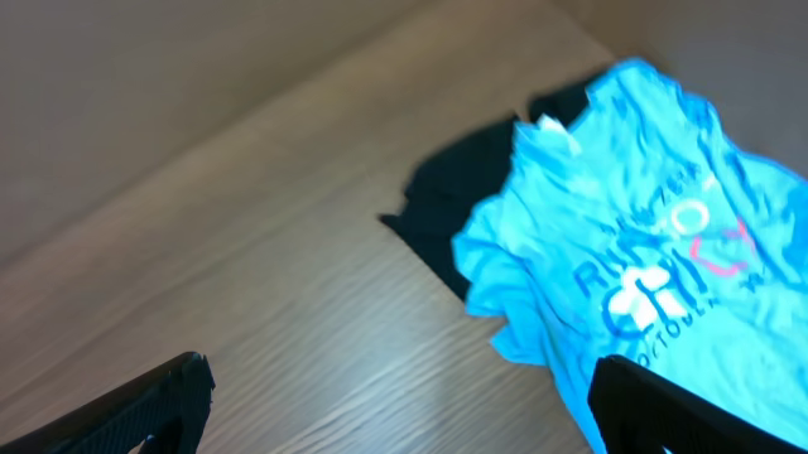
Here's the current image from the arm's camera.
Operator: Is the gripper going to be short of the light blue T-shirt located at [633, 250] even after moving 10 centimeters in the direction it points?
Robot: yes
Operator: gap between jaw tips and the black garment located at [461, 175], in cm? Just the number.
Robot: 39.3
Operator: To center the gripper on the light blue T-shirt located at [633, 250], go left or right?
Robot: right
